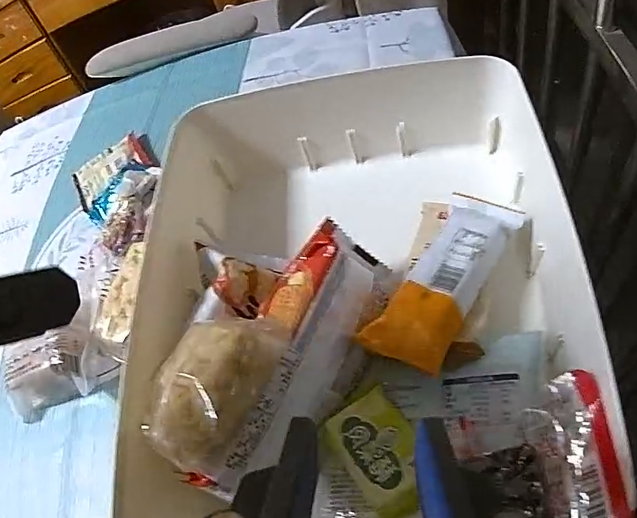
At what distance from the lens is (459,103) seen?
0.337 metres

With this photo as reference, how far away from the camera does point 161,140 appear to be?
0.486 meters

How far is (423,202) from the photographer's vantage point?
0.357 metres

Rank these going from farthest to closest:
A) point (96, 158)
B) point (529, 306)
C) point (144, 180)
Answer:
point (96, 158) → point (144, 180) → point (529, 306)

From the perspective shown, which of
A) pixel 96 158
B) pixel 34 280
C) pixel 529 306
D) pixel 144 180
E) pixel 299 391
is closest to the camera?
pixel 34 280

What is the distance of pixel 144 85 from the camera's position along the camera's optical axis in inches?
22.01

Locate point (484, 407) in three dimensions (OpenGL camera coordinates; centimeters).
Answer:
(8.9, -7.9, -24.0)

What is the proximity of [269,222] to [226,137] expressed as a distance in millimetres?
77

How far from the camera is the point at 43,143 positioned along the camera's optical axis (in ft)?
1.871

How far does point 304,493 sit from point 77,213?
1.511ft

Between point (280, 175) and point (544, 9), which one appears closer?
point (280, 175)

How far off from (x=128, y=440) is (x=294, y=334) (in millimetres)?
107

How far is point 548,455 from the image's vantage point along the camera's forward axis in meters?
0.196

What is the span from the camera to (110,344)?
337 mm

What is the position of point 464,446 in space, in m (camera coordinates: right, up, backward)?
(0.074, -0.095, -0.225)

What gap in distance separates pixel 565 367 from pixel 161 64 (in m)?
0.574

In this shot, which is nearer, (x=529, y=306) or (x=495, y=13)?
(x=529, y=306)

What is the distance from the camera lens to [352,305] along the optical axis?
0.888ft

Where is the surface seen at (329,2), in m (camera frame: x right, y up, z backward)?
(0.008, 0.385, -0.654)

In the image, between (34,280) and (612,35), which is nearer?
(34,280)

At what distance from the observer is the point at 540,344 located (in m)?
0.263

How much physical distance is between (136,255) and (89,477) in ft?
0.585

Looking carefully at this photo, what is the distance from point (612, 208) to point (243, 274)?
33.3cm
